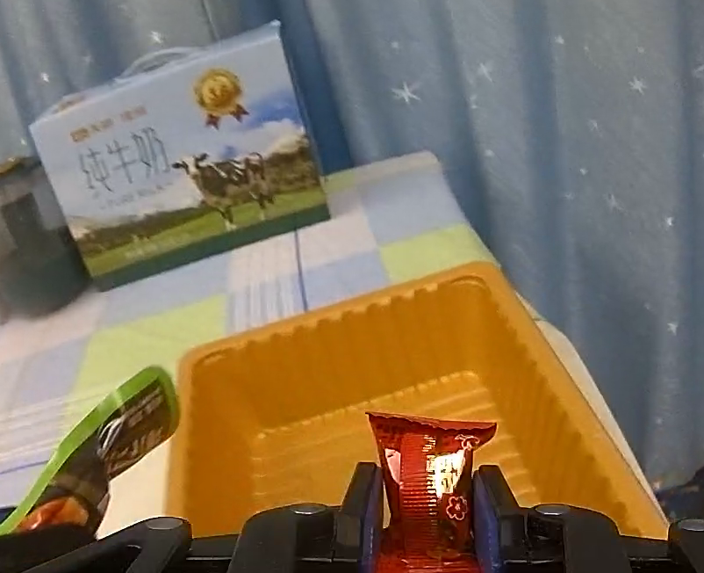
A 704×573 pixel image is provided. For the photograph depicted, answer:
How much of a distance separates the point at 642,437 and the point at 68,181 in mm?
961

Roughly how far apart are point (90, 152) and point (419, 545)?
61.3cm

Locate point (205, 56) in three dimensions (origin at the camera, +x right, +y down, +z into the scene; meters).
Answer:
(-0.148, -0.228, 0.622)

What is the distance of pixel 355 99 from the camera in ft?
2.691

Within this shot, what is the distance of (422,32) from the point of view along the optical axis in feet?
2.570

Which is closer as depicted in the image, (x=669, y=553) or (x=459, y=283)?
(x=669, y=553)

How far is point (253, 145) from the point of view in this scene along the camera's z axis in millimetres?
657

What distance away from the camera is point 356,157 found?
0.858 m

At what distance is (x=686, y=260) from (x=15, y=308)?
884mm

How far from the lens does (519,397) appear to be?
36.3cm

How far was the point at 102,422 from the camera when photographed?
189 millimetres

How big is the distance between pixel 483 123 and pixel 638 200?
23.3 centimetres

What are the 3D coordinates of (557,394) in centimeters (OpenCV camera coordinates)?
(10.1, 5.3, 31.4)

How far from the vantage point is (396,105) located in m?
0.836

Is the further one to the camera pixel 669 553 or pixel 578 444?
pixel 578 444

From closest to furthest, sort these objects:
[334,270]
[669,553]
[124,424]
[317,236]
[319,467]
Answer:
[669,553] → [124,424] → [319,467] → [334,270] → [317,236]

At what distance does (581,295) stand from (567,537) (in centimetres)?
90.9

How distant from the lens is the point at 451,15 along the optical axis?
0.756 meters

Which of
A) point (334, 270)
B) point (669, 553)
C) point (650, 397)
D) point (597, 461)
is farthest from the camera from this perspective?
point (650, 397)

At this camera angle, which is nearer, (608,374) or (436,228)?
(436,228)

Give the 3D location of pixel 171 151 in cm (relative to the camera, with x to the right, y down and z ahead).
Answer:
(-18.6, -13.8, 65.1)

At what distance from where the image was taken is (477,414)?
15.98 inches

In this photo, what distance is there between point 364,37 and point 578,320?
519mm
